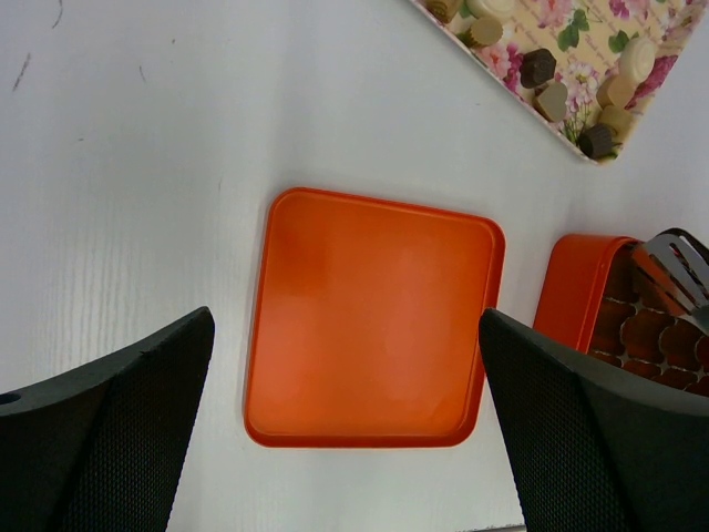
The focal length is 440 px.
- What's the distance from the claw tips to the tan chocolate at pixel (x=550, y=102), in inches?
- About 11.0 in from the tan chocolate at pixel (x=550, y=102).
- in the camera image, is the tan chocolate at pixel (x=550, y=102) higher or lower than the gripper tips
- The tan chocolate at pixel (x=550, y=102) is higher in the camera image.
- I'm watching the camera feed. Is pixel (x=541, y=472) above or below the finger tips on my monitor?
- Pixel (x=541, y=472) appears below the finger tips in the frame.
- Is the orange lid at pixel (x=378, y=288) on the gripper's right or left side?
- Pretty sure it's right.
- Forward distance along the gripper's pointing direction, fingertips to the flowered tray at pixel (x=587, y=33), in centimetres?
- About 28.5 cm along the axis.
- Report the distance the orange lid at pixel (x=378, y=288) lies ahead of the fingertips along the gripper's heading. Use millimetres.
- That'd be 115 mm.
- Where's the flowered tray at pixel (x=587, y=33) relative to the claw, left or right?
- Should be right.
